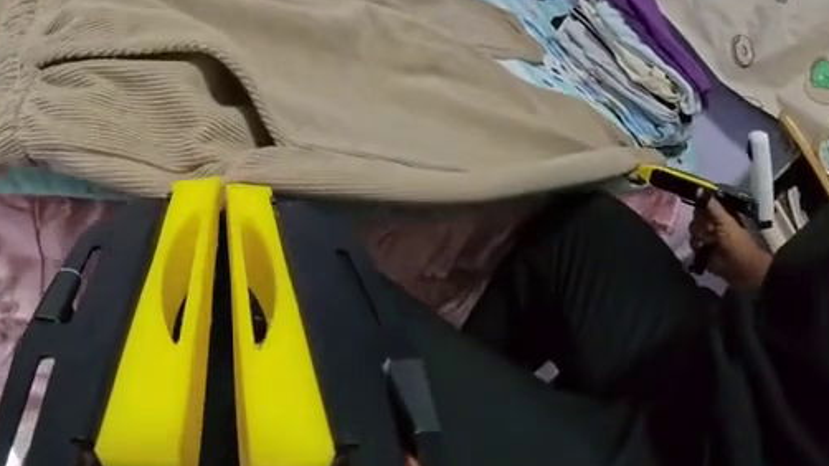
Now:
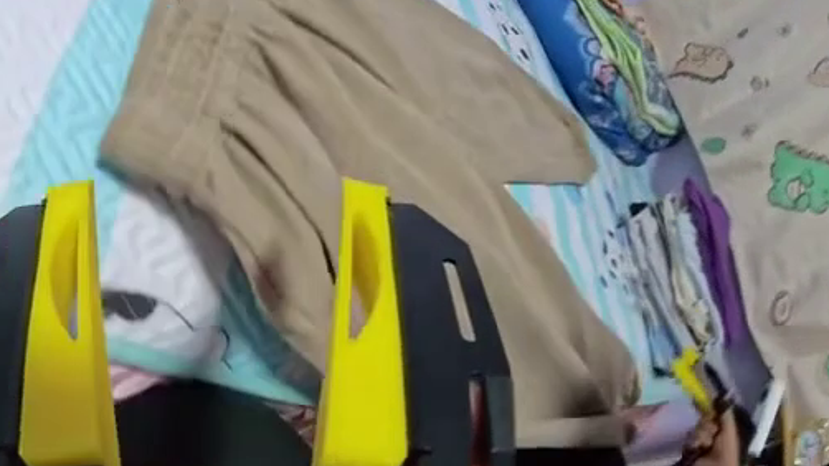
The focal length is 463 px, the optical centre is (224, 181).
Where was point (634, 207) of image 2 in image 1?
[556, 21]
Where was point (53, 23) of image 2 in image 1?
out of view
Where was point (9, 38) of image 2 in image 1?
out of view
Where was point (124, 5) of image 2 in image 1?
out of view
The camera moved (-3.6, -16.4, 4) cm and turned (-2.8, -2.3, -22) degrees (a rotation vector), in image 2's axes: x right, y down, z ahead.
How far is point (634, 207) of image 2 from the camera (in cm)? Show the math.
Same point in image 1: (556, 21)
Lens distortion: too large to triangulate
Depth ≈ 89.9 cm
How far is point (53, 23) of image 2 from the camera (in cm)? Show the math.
Same point in image 1: out of view, so can't triangulate
Depth ≈ 28.9 cm
